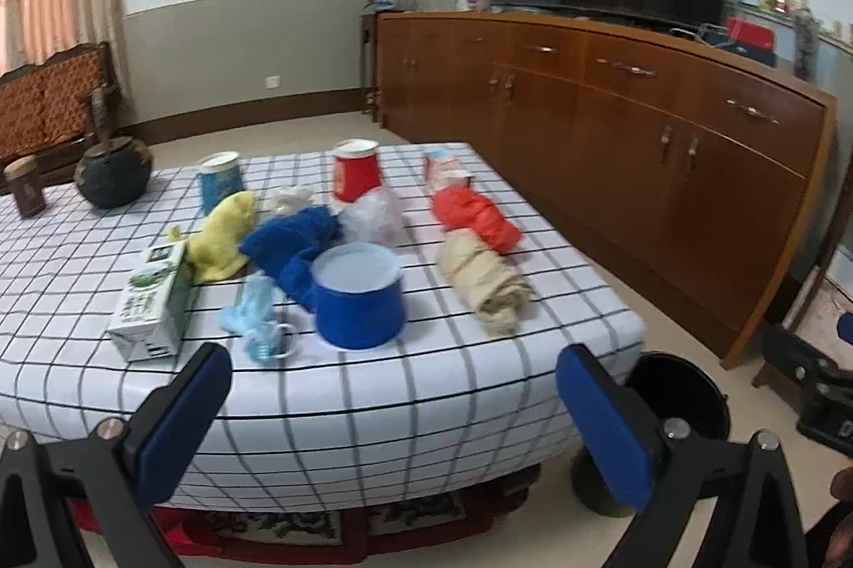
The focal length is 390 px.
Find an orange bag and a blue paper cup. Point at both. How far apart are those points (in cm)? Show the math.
Orange bag: at (474, 215), depth ~ 38.6 cm
Blue paper cup: at (358, 295), depth ~ 27.2 cm
Offset in the image plane ~ 12.6 cm
Depth offset = 38.6 - 27.2 = 11.4 cm
Straight-line distance = sqrt(offset in the image plane**2 + depth offset**2) = sqrt(12.6**2 + 11.4**2) = 17.0 cm
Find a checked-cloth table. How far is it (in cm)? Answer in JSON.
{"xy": [464, 398], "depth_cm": 26.5}
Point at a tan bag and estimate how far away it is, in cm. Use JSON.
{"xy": [486, 280], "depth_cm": 30.4}
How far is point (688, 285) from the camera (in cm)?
83.9
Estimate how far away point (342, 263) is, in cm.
30.4
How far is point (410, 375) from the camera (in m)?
0.267
